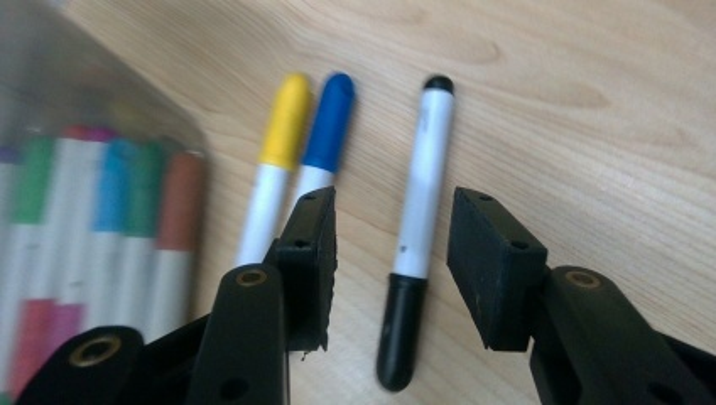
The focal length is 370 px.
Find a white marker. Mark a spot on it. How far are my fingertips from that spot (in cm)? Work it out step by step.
Where the fingertips would meet: pixel (386, 223), depth ≈ 11.2 cm
White marker: pixel (411, 265), depth ≈ 15.1 cm
Ahead = object depth − fingertip depth = 15.1 − 11.2 = 3.9 cm
Right of the fingertips ≈ 1.3 cm
Down from the fingertips ≈ 2.0 cm
Total distance = √(ahead² + right² + down²) = √(3.9² + 1.3² + 2.0²) = 4.6 cm
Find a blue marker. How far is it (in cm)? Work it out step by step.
Position in the image: (320, 164)
Opposite edges: (310, 136), (341, 144)
Size in pixels = √((341 − 310)² + (144 − 136)²) = 32 px
Actual size ≈ 1.5 cm
Depth = focal length × actual size ÷ size in pixels = 370 × 1.5 ÷ 32 = 17.3 cm
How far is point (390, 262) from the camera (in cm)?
16.7
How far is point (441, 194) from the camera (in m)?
0.17
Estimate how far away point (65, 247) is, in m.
0.18
